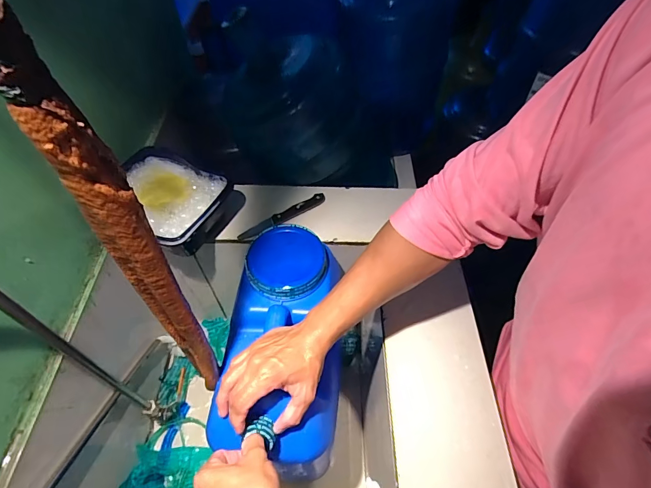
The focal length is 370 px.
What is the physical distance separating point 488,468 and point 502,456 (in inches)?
0.98

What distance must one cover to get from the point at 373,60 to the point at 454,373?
676 mm

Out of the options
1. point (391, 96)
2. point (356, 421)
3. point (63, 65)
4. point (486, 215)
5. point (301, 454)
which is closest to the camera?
point (486, 215)

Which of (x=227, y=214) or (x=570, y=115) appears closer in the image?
(x=570, y=115)

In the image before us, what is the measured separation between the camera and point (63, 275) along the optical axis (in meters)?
0.535

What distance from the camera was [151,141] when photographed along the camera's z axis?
2.669 ft

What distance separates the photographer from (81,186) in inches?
9.10

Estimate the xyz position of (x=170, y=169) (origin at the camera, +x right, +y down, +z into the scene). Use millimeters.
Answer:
(-281, -135, 656)

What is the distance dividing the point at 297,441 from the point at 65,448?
14.10 inches

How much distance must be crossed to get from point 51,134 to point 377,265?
31.4 centimetres

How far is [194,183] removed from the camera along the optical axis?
633 millimetres

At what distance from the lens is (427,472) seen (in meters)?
0.449

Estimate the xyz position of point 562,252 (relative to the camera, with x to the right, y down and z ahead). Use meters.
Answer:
(0.189, 0.007, 0.298)

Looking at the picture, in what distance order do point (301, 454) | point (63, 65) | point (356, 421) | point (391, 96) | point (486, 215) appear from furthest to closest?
point (391, 96)
point (356, 421)
point (63, 65)
point (301, 454)
point (486, 215)

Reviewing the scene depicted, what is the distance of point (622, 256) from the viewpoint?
0.761ft

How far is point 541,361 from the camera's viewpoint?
333 mm

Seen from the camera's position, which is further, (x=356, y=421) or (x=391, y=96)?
(x=391, y=96)

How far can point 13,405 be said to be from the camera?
1.519ft

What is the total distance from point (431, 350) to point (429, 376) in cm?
3.7

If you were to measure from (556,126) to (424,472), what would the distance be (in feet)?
1.337

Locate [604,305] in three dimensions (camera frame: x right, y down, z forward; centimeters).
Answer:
(18.9, 4.2, 25.3)

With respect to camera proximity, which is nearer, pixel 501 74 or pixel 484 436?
pixel 484 436

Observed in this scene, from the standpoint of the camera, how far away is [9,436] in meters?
0.455
